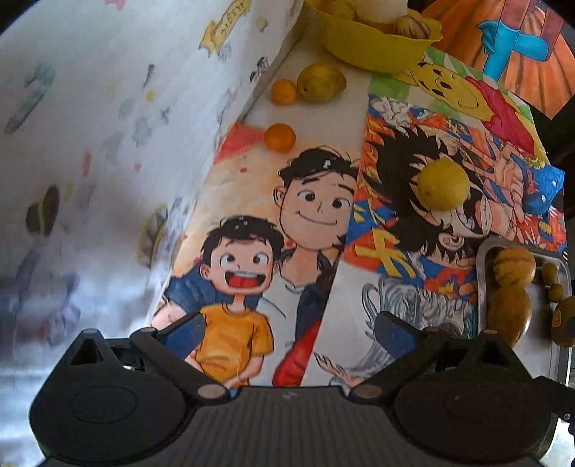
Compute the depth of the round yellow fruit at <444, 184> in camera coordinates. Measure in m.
0.223 meters.

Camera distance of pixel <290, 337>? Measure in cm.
21.6 centimeters.

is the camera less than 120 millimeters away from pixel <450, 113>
No.

